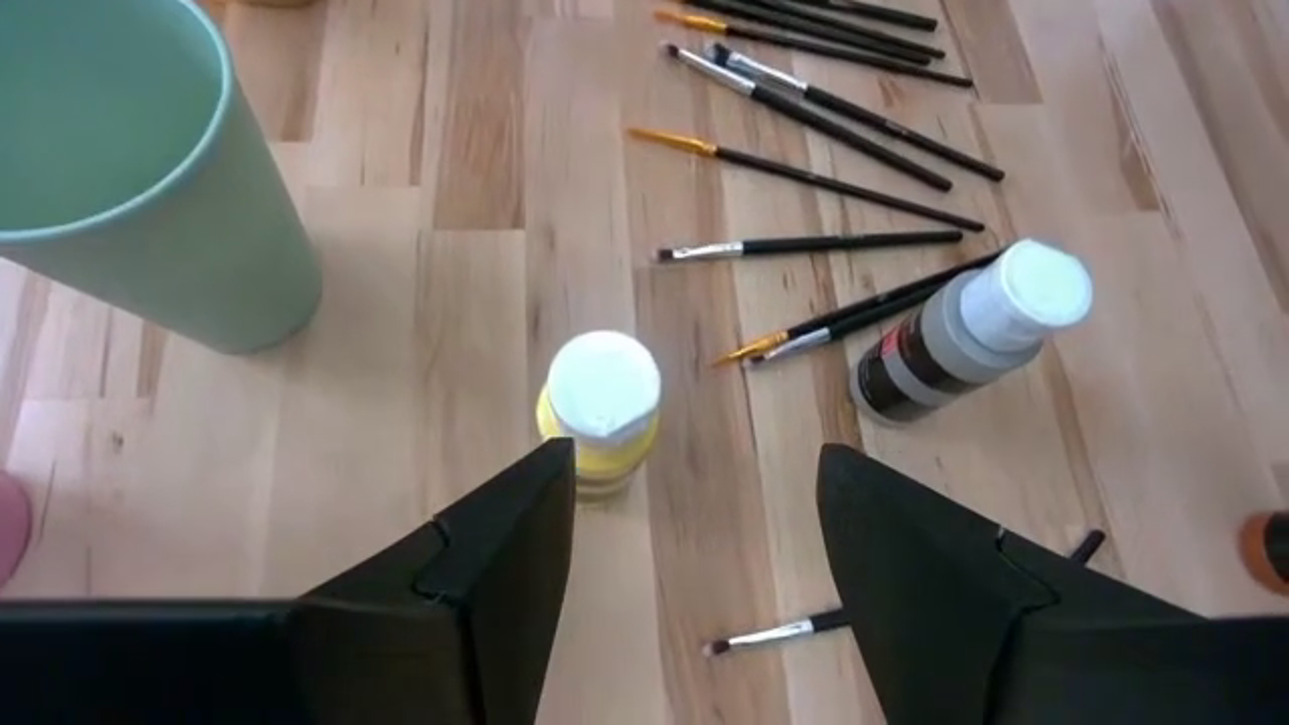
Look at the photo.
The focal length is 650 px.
Operator: For a robot that picked up the grey-labelled bottle near (x=981, y=325), which way would it carry it to reach the green cup near (x=150, y=218), left or right in the frame? Return JSON.
Robot: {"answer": "left"}
Operator: Can you confirm whether the grey-labelled bottle near (x=981, y=325) is narrower than 60 mm? Return JSON.
Robot: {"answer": true}
Operator: To reach the white cap near (x=1028, y=299), which way would the green cup near (x=150, y=218) need to slide across the image, right or left? Return JSON.
Robot: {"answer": "right"}
